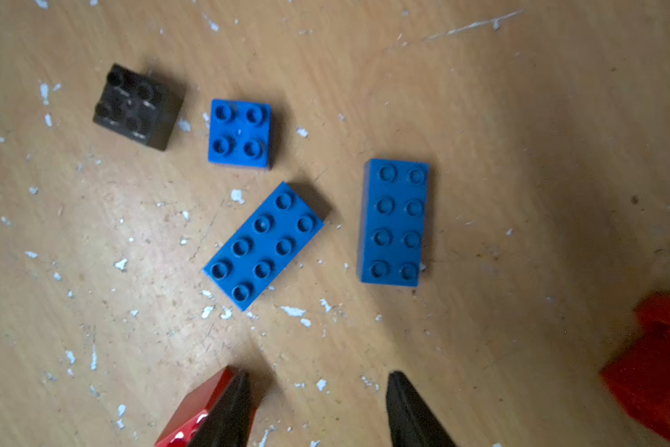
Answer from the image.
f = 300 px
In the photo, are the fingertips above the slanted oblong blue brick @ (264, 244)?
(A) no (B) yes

A

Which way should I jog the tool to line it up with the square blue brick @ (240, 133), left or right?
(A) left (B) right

A

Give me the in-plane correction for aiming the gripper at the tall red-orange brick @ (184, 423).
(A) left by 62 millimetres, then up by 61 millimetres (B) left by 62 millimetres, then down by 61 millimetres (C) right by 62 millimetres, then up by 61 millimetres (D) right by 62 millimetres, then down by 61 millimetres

B

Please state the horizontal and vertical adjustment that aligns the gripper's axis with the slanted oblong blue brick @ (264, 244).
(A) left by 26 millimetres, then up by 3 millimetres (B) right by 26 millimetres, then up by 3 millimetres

A

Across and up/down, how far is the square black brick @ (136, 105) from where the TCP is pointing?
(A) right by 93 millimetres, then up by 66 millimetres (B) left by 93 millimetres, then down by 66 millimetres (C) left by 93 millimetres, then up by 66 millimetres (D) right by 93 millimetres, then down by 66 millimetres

C

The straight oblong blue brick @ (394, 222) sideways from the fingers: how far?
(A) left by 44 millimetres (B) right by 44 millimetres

B

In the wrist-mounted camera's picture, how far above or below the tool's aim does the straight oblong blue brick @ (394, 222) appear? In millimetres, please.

Up by 13 millimetres.

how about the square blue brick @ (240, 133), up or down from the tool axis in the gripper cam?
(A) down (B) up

B

